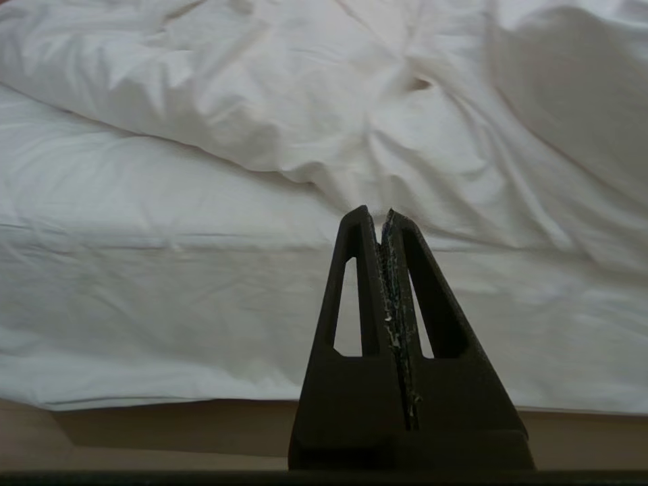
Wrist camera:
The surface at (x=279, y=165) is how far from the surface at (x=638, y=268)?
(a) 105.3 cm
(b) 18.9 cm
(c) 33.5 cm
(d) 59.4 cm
(c)
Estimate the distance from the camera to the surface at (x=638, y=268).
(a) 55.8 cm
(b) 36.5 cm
(b)
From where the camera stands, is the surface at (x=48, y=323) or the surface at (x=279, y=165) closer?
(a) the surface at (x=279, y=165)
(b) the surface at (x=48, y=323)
(a)
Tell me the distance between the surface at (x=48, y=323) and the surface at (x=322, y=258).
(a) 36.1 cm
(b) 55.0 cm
(a)
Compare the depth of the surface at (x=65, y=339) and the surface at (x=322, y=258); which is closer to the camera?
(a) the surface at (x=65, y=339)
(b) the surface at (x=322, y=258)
(b)
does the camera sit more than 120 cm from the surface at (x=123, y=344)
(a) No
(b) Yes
(a)
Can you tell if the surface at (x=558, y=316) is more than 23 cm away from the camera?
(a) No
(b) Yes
(b)
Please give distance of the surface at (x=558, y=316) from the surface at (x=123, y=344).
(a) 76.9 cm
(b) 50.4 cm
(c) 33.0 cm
(b)
